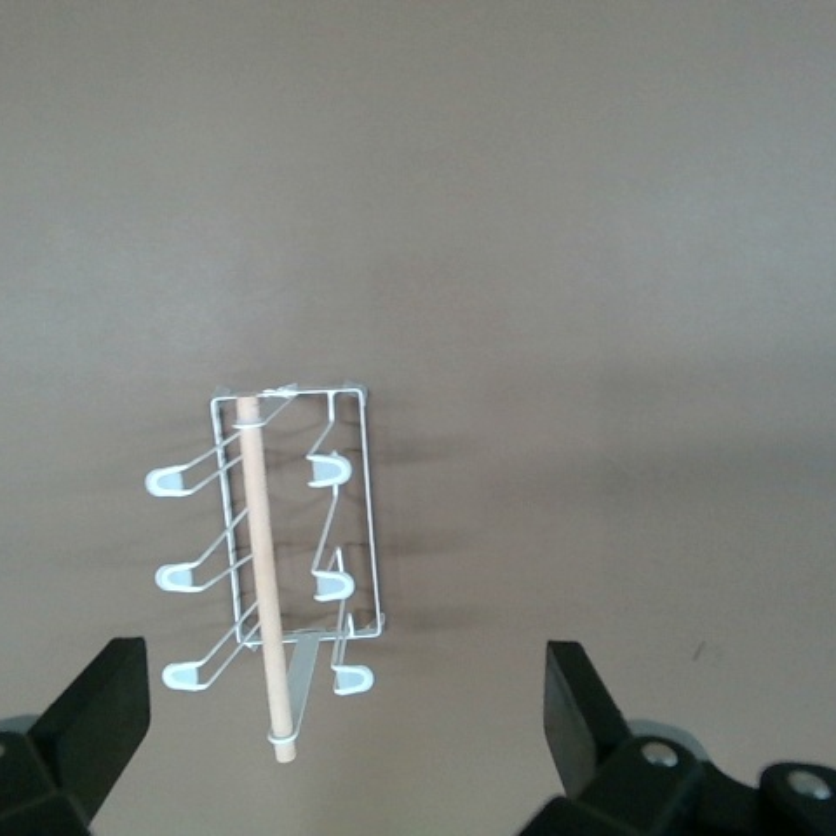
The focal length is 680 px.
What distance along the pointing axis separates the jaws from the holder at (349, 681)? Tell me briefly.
Roughly 288 mm.

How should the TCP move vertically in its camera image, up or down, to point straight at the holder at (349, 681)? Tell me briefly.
Down, in the camera frame.

